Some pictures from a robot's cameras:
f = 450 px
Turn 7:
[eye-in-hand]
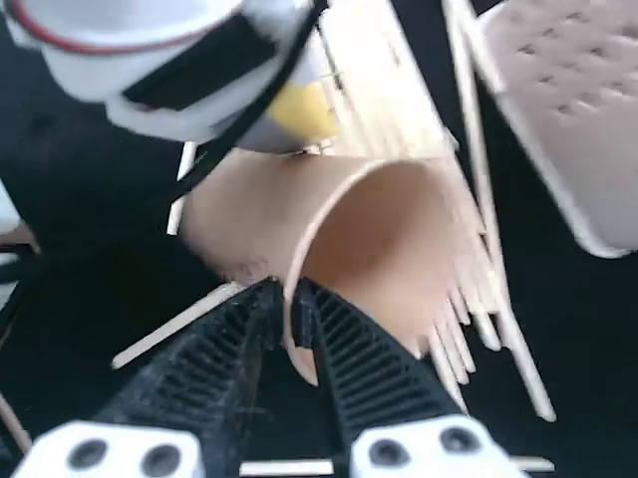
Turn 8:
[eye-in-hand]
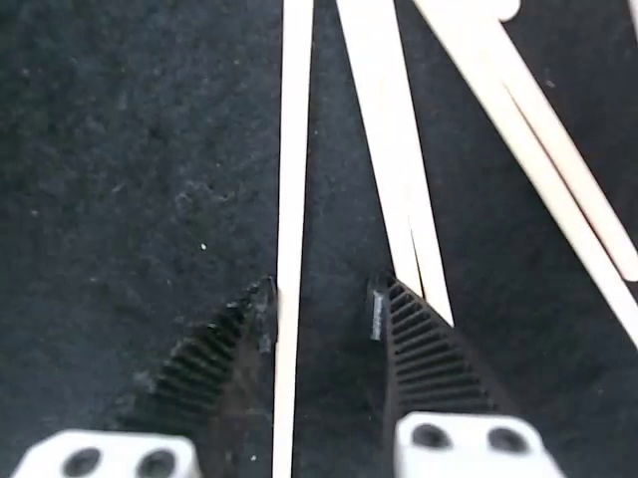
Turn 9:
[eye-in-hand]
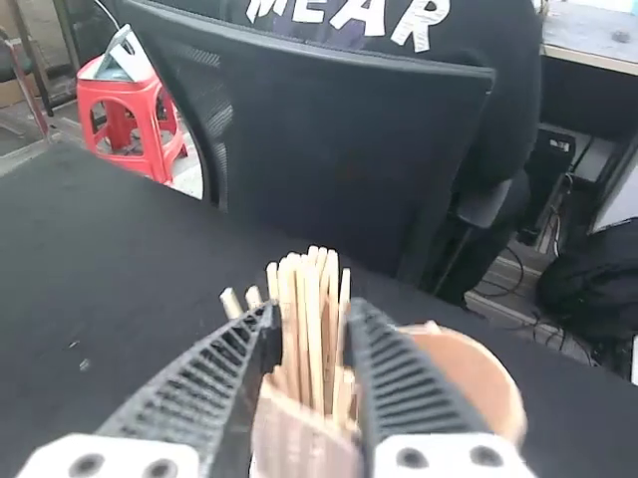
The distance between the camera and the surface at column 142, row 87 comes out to 57.1 inches.
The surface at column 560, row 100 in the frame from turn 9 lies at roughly 55.1 inches from the camera.
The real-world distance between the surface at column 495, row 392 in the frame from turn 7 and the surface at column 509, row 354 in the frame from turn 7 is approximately 0.8 inches.
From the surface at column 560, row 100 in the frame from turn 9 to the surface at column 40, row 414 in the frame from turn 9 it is 59.7 inches.
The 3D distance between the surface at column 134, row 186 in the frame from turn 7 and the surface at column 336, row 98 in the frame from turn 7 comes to 3.9 inches.
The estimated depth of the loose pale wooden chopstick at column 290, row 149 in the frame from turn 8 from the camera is 4.2 inches.
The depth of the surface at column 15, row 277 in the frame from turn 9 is 18.8 inches.
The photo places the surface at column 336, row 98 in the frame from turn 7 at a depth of 8.1 inches.
